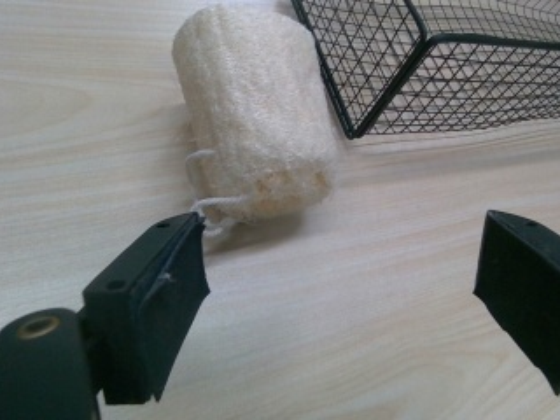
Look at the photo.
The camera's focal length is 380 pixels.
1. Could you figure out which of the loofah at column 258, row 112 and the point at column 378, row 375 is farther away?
Farther: the point at column 378, row 375
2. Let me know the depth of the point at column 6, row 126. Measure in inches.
The point at column 6, row 126 sits about 6.9 in away.
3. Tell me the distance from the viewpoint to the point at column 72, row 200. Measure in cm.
The camera is 16.8 cm from the point at column 72, row 200.
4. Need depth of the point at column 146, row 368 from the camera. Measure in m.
Looks like 0.069 m.
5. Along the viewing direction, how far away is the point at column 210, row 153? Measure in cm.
It's roughly 14.8 cm from the lens.
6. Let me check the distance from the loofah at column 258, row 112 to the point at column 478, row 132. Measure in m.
About 0.201 m, straight-line.
